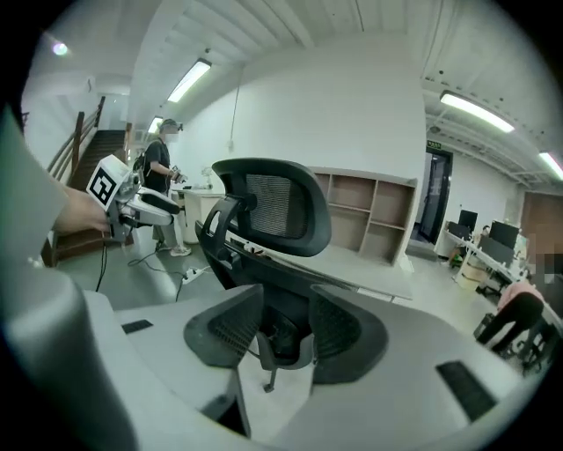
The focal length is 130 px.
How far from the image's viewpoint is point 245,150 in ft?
4.812

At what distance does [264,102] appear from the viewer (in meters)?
1.216

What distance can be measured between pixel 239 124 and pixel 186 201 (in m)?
1.185

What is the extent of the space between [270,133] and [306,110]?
44.0 centimetres

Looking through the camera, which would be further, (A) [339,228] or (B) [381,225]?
(A) [339,228]

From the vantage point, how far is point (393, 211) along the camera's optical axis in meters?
0.802

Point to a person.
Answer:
(160, 175)

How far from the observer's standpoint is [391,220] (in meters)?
0.822

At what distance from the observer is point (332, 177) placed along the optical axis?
3.236ft

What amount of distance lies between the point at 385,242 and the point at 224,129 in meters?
2.342

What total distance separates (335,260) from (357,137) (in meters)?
0.949

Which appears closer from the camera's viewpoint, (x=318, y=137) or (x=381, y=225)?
(x=381, y=225)

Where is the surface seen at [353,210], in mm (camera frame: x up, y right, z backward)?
(89, 538, -971)

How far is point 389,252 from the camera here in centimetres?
86.3

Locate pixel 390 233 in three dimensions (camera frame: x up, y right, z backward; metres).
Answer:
(-0.087, 0.792, -0.842)

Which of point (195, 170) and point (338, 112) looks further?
point (195, 170)

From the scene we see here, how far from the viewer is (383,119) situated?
2.341 ft

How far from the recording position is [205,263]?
1.280m
